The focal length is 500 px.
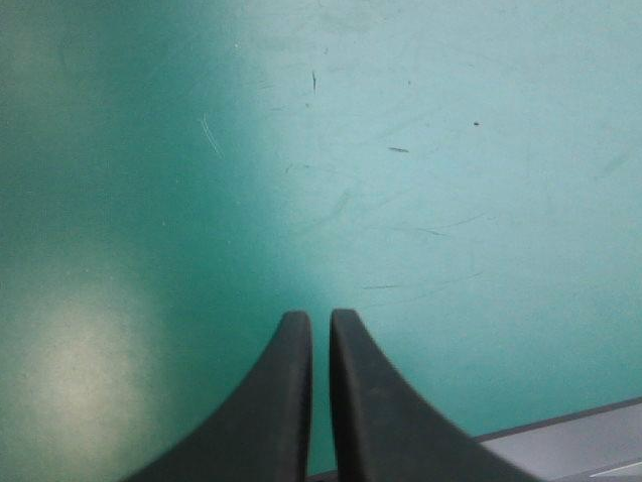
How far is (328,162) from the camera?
0.735ft

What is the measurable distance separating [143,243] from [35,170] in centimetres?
5.7

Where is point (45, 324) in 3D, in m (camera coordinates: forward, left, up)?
(0.211, 0.114, -0.034)

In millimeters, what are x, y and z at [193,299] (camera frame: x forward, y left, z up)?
(215, 55, -25)

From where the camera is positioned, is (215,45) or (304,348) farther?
(215,45)

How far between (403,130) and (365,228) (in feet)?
0.161

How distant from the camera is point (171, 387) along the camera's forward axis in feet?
0.690

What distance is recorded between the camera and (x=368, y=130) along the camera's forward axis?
22.7 cm

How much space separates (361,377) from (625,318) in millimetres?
186

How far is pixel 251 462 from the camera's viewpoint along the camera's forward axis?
63 millimetres

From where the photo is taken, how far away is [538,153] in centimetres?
22.9

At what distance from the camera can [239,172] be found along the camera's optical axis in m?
0.222

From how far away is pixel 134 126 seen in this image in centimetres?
22.2

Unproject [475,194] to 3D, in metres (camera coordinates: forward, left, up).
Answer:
(0.226, -0.070, 0.021)

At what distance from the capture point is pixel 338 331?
104 millimetres

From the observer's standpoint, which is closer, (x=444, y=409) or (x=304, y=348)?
(x=304, y=348)

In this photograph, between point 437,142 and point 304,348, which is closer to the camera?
point 304,348

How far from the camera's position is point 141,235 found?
21.6 centimetres

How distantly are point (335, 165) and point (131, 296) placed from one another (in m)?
0.105

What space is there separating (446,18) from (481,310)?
0.450ft

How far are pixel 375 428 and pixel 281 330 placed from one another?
0.121 feet
